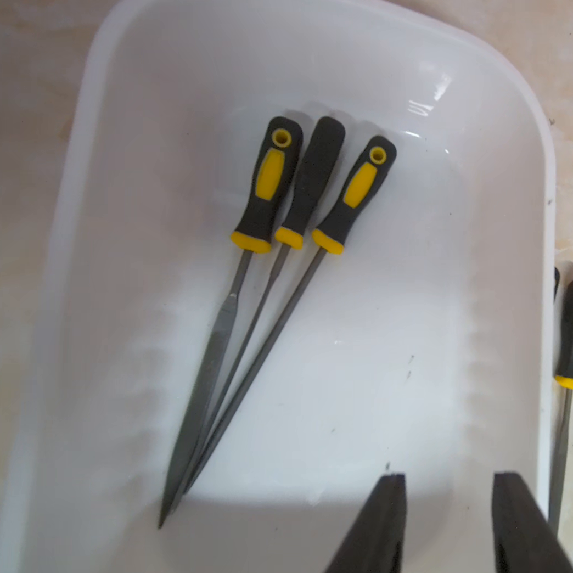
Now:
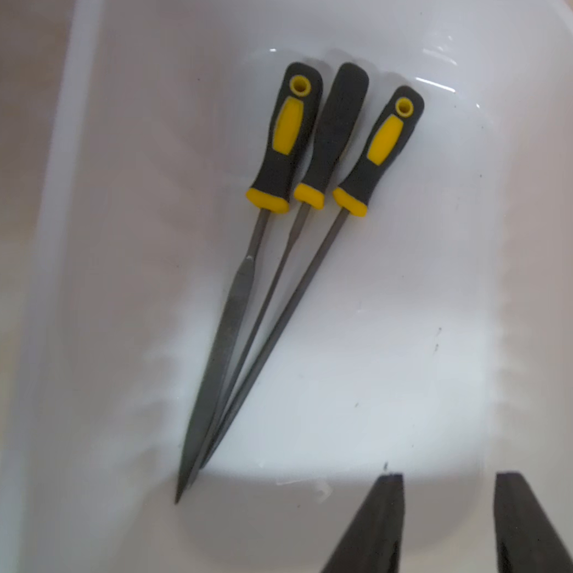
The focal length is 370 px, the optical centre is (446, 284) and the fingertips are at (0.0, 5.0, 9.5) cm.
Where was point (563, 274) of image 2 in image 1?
[520, 307]
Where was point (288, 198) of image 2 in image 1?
[269, 239]
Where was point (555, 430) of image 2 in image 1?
[513, 451]
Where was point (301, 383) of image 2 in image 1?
[281, 409]
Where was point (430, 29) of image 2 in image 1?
[400, 86]
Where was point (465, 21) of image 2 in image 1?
[431, 82]
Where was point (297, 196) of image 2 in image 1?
[277, 238]
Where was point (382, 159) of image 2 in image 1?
[357, 203]
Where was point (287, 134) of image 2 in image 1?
[269, 182]
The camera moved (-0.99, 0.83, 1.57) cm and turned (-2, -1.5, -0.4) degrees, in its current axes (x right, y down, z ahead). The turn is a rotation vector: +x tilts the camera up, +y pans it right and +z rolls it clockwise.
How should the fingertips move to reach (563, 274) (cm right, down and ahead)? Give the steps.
Same point in image 1: (520, 307)
Lens distortion: small
With the camera's turn undone = (520, 307) rotated by (2, 1.5, 0.4) degrees = (530, 295)
Shift in x = 530 - 563 = -33 px
Pixels from centre = 530 - 446 = 84 px
Depth = (focal length * move right - pixels from centre * move ahead) / shift = (370 * (-0.99) - 84 * 1.57) / (-33) = (-366.3 - 131.88) / (-33) = -498.18 / (-33) = 15.1 cm
Right of the camera = (x - centre x) * depth / focal length = (563 - 446) * 15.1 / 370 = 4.8 cm
Down from the camera = (y - centre y) * depth / focal length = (274 - 284) * 15.1 / 370 = -0.4 cm
From the fingertips = (right, down, depth) - fingertips = (4.8, -0.4, 15.1) - (0.0, 5.0, 9.5) = (4.8, -5.4, 5.6) cm
Would the fingertips close on that exact spot? no
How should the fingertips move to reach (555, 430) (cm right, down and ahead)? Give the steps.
Same point in image 1: (513, 451)
Lens distortion: small
With the camera's turn undone = (513, 451) rotated by (2, 1.5, 0.4) degrees = (521, 437)
Shift in x = 521 - 555 = -34 px
Pixels from centre = 521 - 446 = 75 px
Depth = (focal length * move right - pixels from centre * move ahead) / shift = (370 * (-0.99) - 75 * 1.57) / (-34) = (-366.3 - 117.75) / (-34) = -484.05 / (-34) = 14.2 cm
Right of the camera: about 4.1 cm
Down from the camera: about 5.3 cm
From the fingertips = (right, down, depth) - fingertips = (4.1, 5.3, 14.2) - (0.0, 5.0, 9.5) = (4.1, 0.3, 4.7) cm
Would the fingertips close on that exact spot? no
